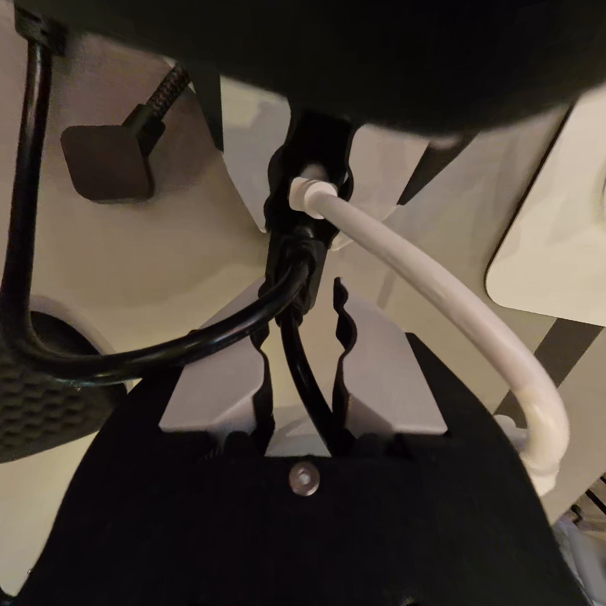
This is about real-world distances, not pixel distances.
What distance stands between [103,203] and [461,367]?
0.299 m

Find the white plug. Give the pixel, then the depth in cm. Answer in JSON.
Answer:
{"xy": [311, 193], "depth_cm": 10.6}

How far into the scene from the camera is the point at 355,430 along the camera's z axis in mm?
75

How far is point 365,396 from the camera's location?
0.229 feet

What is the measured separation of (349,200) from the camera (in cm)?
11.9

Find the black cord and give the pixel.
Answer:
(301,370)

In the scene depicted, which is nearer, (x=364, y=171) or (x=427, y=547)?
(x=427, y=547)

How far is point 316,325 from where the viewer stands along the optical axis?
0.708ft

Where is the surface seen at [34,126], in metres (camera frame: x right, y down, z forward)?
(-0.134, -0.088, 0.127)

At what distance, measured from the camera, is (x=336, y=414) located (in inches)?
3.15

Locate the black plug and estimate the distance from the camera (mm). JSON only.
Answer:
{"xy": [295, 249], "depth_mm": 119}

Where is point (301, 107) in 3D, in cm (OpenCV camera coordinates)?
(-0.1, -7.1, 9.3)

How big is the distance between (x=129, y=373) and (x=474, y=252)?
226 mm

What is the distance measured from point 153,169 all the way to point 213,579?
0.650 feet

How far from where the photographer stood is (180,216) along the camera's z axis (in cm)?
17.7

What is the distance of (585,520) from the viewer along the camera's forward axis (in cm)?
234.8

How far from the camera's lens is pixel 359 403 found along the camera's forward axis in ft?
0.224

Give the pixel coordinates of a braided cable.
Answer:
[169,92]

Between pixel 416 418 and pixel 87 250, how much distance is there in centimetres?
23.0

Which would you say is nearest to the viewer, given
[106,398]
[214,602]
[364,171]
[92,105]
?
[214,602]

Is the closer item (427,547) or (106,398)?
(427,547)

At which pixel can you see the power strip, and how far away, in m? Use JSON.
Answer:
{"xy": [550, 236], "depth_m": 0.187}
